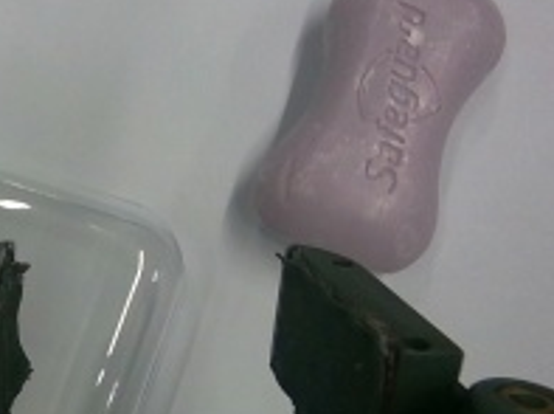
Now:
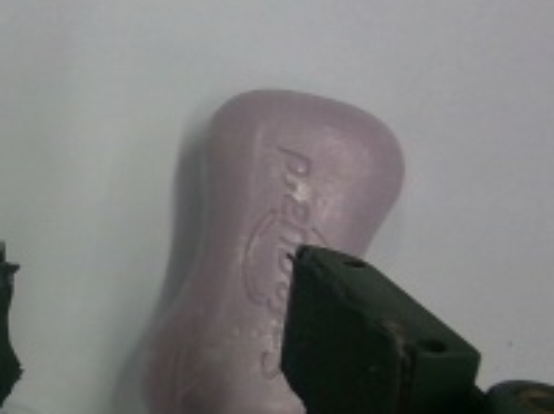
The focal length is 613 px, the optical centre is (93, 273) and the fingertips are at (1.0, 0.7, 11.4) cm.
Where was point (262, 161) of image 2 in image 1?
[383, 11]
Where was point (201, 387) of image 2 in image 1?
[312, 183]
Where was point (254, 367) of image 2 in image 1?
[359, 169]
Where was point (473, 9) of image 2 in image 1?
out of view
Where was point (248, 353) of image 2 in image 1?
[356, 157]
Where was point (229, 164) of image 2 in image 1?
[352, 17]
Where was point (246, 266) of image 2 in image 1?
[361, 92]
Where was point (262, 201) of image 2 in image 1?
[380, 42]
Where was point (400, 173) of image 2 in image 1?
[503, 37]
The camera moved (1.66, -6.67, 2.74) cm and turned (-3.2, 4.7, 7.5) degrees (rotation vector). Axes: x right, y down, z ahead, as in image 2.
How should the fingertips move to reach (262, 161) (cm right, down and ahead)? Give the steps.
Match in image 1: (383, 11)
Lens distortion: small
With the camera's turn undone = (383, 11) rotated by (3.2, -4.7, -7.5) degrees = (293, -54)
Disparity in y = -54 - 161 = -215 px
Pixels from centre = -54 - 273 = -327 px
Depth = (focal length * move down - pixels from centre * move ahead) / disparity = (613 * (-6.67) - (-327) * 2.74) / (-215) = (-4088.71 - (-895.98)) / (-215) = -3192.73 / (-215) = 14.8 cm
Right of the camera = (x - centre x) * depth / focal length = (262 - 93) * 14.8 / 613 = 4.1 cm
Down from the camera = (y - centre y) * depth / focal length = (161 - 273) * 14.8 / 613 = -2.7 cm
From the fingertips = (right, down, depth) - fingertips = (4.1, -2.7, 14.8) - (1.0, 0.7, 11.4) = (3.1, -3.4, 3.4) cm
Would the fingertips close on that exact spot? no
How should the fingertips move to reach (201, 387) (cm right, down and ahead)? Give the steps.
Match in image 1: (312, 183)
Lens distortion: small
With the camera's turn undone = (312, 183) rotated by (3.2, -4.7, -7.5) degrees = (243, 126)
Disparity in y = 126 - 387 = -261 px
Pixels from centre = 126 - 273 = -147 px
Depth = (focal length * move down - pixels from centre * move ahead) / disparity = (613 * (-6.67) - (-147) * 2.74) / (-261) = (-4088.71 - (-402.78)) / (-261) = -3685.93 / (-261) = 14.1 cm
Right of the camera = (x - centre x) * depth / focal length = (201 - 93) * 14.1 / 613 = 2.5 cm
Down from the camera = (y - centre y) * depth / focal length = (387 - 273) * 14.1 / 613 = 2.6 cm
From the fingertips = (right, down, depth) - fingertips = (2.5, 2.6, 14.1) - (1.0, 0.7, 11.4) = (1.5, 1.9, 2.7) cm
Would the fingertips close on that exact spot? no
